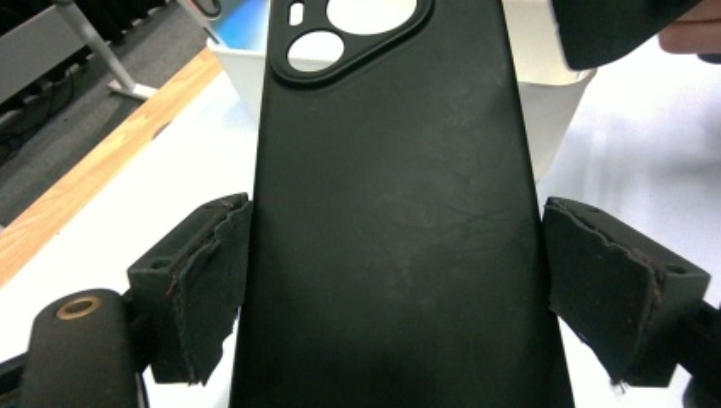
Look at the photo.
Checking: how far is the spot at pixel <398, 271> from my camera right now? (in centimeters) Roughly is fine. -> 8 centimeters
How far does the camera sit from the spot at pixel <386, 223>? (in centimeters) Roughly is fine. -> 9 centimeters
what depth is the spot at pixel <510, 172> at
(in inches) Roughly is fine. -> 4 inches
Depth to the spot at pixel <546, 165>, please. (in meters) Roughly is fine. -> 0.25 meters
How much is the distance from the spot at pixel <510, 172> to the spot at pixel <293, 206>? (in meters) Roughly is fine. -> 0.05 meters
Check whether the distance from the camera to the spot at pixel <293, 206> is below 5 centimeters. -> No
